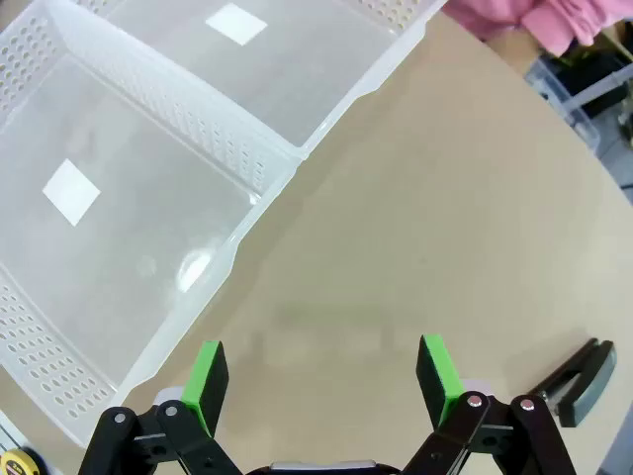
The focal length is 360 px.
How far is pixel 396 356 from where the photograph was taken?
0.265m

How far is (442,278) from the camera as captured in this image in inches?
11.00

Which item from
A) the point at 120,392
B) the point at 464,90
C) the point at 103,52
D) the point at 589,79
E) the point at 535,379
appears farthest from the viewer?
the point at 589,79

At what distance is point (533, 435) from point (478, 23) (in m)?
0.552

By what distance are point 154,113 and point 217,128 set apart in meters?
0.085

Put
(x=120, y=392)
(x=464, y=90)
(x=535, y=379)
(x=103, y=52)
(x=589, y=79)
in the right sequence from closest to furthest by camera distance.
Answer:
(x=120, y=392) < (x=103, y=52) < (x=535, y=379) < (x=464, y=90) < (x=589, y=79)

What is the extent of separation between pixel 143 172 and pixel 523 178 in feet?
1.121

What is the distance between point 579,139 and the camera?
1.094 feet

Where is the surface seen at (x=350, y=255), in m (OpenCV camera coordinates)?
(0.025, 0.009, 0.271)

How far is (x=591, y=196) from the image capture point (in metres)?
0.324

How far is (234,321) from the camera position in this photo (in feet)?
0.824

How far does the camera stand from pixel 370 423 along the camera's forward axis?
0.255 metres

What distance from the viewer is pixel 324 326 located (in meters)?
0.260

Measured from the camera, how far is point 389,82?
298 mm

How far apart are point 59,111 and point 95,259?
144mm

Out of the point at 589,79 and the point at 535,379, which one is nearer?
the point at 535,379

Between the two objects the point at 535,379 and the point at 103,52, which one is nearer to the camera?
the point at 103,52

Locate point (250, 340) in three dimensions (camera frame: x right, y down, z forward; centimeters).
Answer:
(-4.8, 7.0, 25.1)

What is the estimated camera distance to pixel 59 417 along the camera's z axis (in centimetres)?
15.6

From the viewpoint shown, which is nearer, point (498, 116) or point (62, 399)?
point (62, 399)

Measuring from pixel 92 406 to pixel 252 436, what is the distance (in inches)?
4.70

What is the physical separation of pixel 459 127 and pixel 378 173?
9.9 centimetres

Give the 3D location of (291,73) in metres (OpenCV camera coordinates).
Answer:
(-0.022, -0.145, 0.282)
